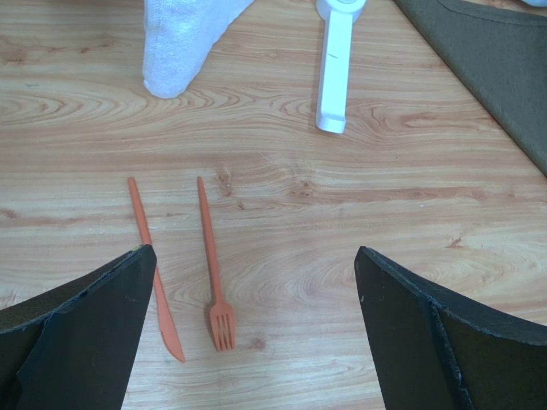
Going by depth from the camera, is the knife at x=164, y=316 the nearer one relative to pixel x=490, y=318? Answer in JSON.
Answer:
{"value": false}
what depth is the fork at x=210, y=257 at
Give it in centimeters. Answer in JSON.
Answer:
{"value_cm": 37.2}
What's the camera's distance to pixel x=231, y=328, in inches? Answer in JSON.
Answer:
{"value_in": 14.0}
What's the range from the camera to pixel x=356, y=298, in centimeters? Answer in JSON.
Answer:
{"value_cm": 40.5}
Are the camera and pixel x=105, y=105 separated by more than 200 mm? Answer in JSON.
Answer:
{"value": true}
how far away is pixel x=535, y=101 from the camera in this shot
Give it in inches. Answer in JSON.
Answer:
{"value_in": 20.8}
